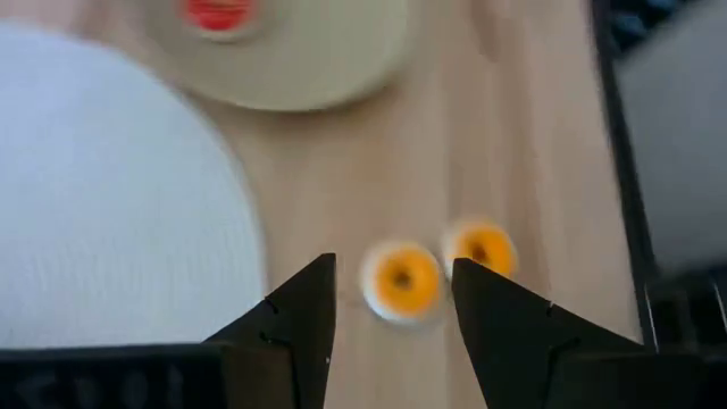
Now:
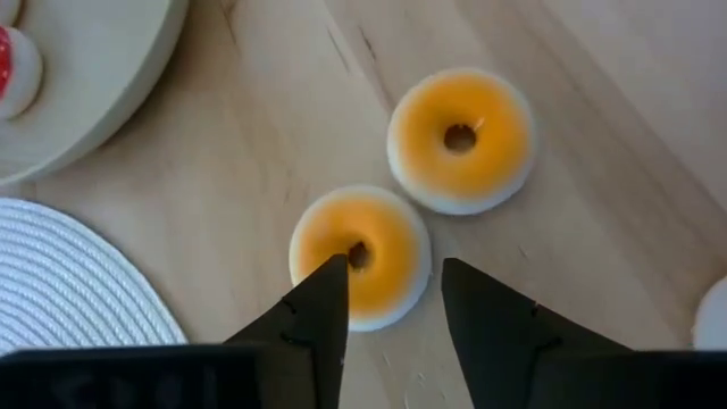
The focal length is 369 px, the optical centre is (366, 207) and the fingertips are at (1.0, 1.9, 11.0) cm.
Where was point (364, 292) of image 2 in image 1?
[401, 299]
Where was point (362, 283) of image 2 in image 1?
[400, 295]
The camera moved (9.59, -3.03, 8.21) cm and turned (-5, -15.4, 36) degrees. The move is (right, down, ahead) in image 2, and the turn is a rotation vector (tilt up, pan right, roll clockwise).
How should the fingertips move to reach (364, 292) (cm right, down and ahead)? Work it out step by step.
Same point in image 1: (401, 299)
Lens distortion: small
Without the rotation = (401, 299) rotated by (5, 15.4, -36) degrees = (541, 201)
Disparity in x = 541 - 364 = 177 px
Pixels from centre = 541 - 366 = 175 px
Depth = (focal length * move right - pixels from centre * move ahead) / disparity = (369 * 9.59 - 175 * 8.21) / 177 = (3538.71 - 1436.75) / 177 = 2101.96 / 177 = 11.9 cm
Right of the camera = (x - centre x) * depth / focal length = (364 - 366) * 11.9 / 369 = -0.1 cm
Down from the camera = (y - centre y) * depth / focal length = (292 - 207) * 11.9 / 369 = 2.7 cm
Offset = (right, down, depth) - fingertips = (-0.1, 2.7, 11.9) - (1.0, 1.9, 11.0) = (-1.1, 0.8, 0.9) cm
Between the fingers? maybe
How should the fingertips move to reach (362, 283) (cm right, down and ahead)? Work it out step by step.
Same point in image 1: (400, 295)
Lens distortion: small
Without the rotation = (400, 295) rotated by (5, 15.4, -36) degrees = (537, 198)
Disparity in x = 537 - 362 = 175 px
Pixels from centre = 537 - 366 = 171 px
Depth = (focal length * move right - pixels from centre * move ahead) / disparity = (369 * 9.59 - 171 * 8.21) / 175 = (3538.71 - 1403.91) / 175 = 2134.8 / 175 = 12.2 cm
Right of the camera = (x - centre x) * depth / focal length = (362 - 366) * 12.2 / 369 = -0.1 cm
Down from the camera = (y - centre y) * depth / focal length = (283 - 207) * 12.2 / 369 = 2.5 cm
Offset = (right, down, depth) - fingertips = (-0.1, 2.5, 12.2) - (1.0, 1.9, 11.0) = (-1.1, 0.6, 1.2) cm
Between the fingers? maybe
